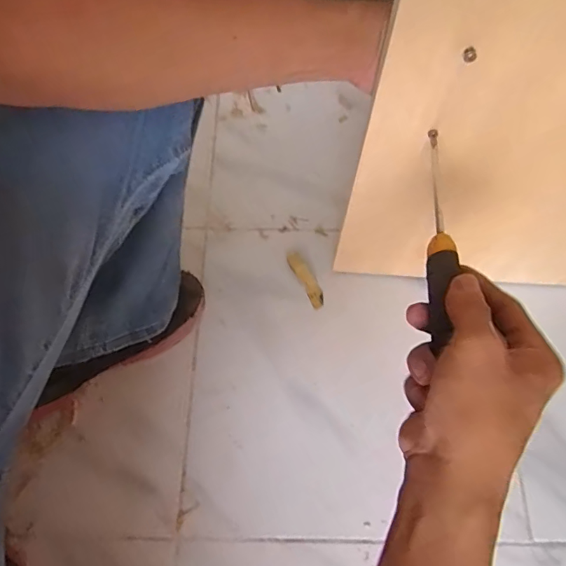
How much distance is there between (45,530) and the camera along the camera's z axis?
0.515 metres

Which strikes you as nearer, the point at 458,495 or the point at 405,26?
the point at 458,495

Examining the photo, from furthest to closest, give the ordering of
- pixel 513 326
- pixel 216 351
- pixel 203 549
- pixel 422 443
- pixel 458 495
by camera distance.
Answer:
1. pixel 216 351
2. pixel 203 549
3. pixel 513 326
4. pixel 422 443
5. pixel 458 495

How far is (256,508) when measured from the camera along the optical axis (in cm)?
52.4

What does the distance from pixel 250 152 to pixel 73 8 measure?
0.530 m

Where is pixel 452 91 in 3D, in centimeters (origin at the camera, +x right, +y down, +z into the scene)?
(12.5, -14.1, 32.9)

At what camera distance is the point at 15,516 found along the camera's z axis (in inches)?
20.35

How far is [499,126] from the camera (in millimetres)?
374

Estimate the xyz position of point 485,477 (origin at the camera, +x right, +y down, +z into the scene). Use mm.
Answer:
(99, 95, 218)

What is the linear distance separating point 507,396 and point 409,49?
0.768 feet

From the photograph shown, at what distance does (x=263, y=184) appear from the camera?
736mm

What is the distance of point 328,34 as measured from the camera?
31.1cm

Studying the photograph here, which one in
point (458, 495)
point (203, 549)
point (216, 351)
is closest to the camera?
point (458, 495)

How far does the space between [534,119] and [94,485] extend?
60.0 cm

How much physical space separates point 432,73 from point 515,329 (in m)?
0.188

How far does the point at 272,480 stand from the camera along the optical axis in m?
0.533

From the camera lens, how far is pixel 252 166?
2.429ft

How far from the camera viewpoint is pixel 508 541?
0.508 metres

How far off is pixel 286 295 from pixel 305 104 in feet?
1.128

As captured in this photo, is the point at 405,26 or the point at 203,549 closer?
the point at 405,26

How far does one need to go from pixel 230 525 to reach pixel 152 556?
0.306 ft

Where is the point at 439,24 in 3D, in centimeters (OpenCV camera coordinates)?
(10.1, -16.6, 28.7)
